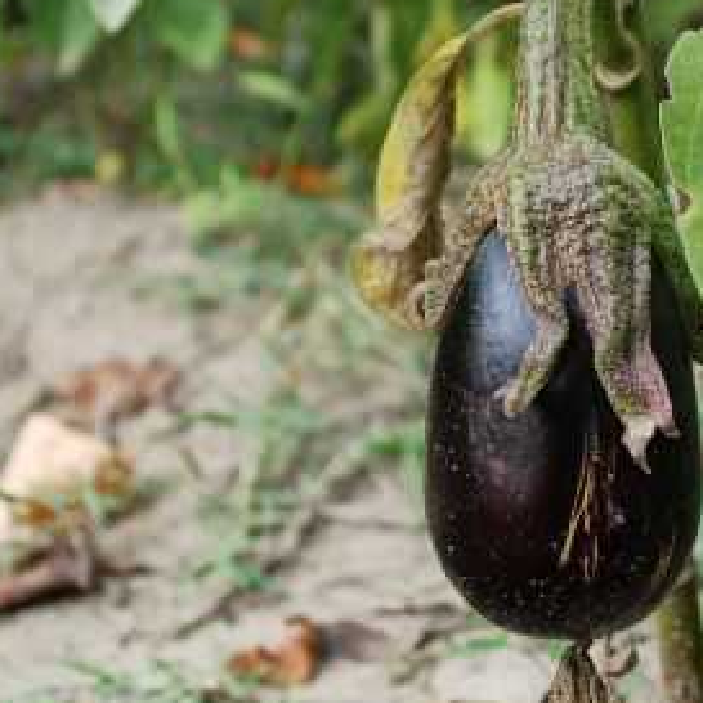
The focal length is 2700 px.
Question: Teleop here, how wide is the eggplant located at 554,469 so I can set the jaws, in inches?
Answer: 3.0 in

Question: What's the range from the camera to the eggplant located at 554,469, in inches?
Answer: 29.6 in

